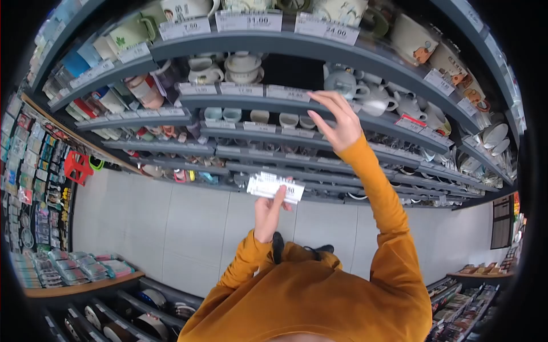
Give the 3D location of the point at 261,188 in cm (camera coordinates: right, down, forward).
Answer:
(-0.6, 2.9, 35.2)

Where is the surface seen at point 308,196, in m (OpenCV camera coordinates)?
(0.360, 0.177, 1.378)

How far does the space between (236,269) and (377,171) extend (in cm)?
37.5

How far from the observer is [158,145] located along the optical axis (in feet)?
2.43

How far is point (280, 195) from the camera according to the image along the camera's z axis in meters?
0.35

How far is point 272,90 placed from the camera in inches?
14.08

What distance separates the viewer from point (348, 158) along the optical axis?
0.30m

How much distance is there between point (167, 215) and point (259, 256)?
1.51m

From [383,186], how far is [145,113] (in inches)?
28.12

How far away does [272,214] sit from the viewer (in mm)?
339

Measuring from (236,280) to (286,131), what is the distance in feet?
1.45

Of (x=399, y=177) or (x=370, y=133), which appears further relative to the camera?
(x=399, y=177)

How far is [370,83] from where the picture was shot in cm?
34.1

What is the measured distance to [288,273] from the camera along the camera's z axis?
36.2cm

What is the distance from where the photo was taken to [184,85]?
13.85 inches

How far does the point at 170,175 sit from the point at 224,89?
1.35 meters

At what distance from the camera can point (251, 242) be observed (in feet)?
1.13

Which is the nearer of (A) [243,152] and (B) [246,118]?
(B) [246,118]

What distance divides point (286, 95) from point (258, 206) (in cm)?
25.2

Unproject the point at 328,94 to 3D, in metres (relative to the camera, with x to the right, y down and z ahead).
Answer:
(0.114, -0.144, 0.275)
